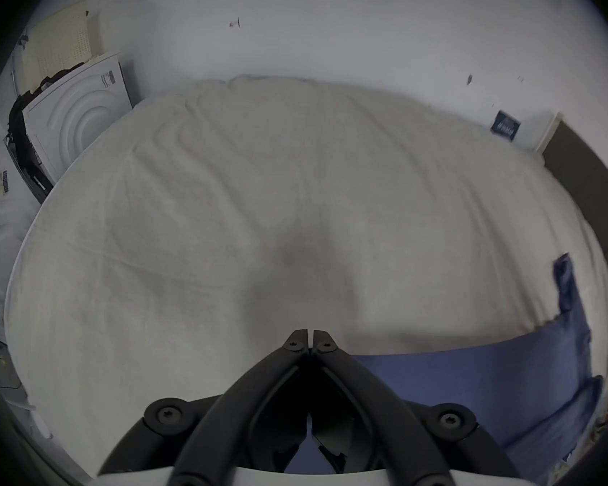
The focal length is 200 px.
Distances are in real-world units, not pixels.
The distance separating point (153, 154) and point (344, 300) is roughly 0.41 meters.
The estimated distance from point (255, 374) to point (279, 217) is 0.17 meters.
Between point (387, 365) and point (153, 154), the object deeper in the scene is point (153, 154).
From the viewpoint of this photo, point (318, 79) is 0.65 meters away.
